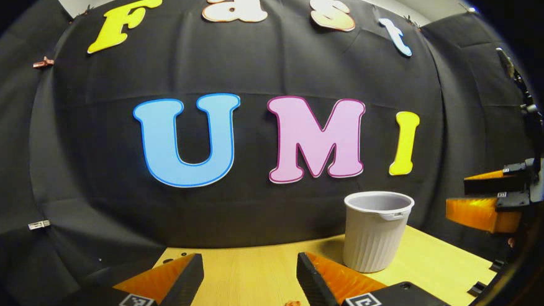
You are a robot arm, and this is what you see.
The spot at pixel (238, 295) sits 38.5 centimeters from the camera.
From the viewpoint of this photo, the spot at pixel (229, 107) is 54.1 centimeters away.
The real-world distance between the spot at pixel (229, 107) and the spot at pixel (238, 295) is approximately 59.0 centimeters.
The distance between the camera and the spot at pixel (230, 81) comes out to 54.4 centimeters.
